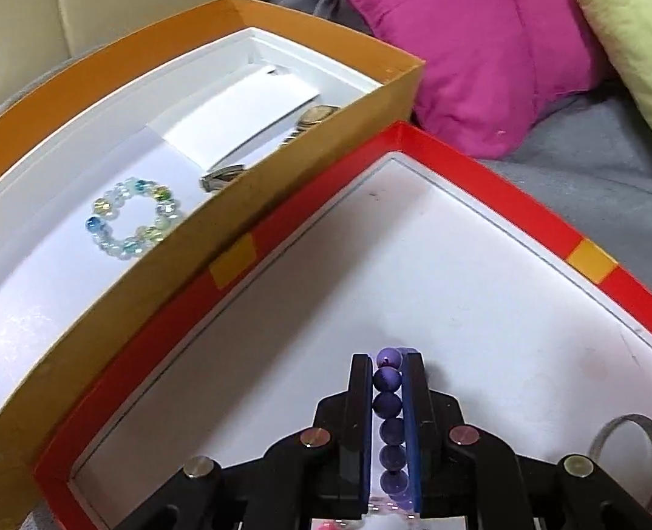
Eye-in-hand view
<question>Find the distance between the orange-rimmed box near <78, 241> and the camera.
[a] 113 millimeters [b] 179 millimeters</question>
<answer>[b] 179 millimeters</answer>
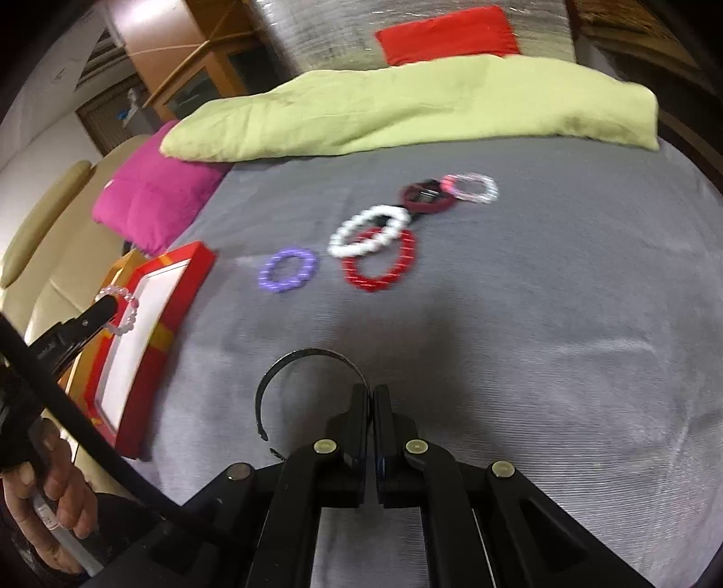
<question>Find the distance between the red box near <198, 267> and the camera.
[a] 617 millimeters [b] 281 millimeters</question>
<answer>[b] 281 millimeters</answer>
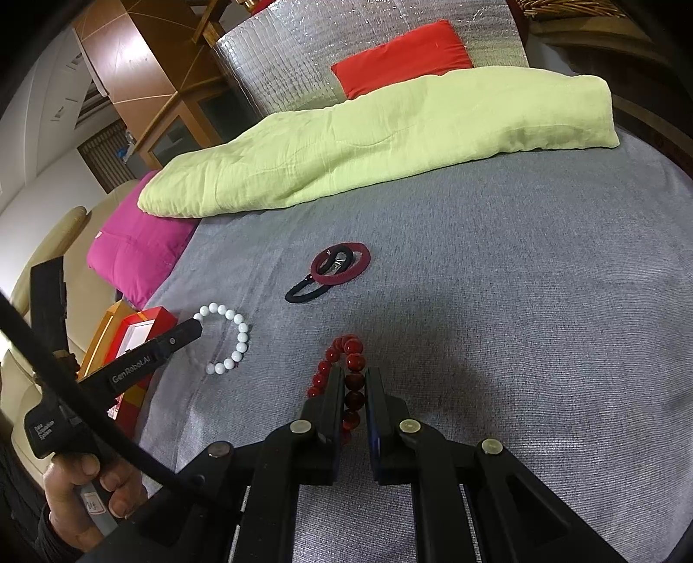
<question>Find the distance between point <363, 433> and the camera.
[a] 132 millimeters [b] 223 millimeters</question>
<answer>[a] 132 millimeters</answer>
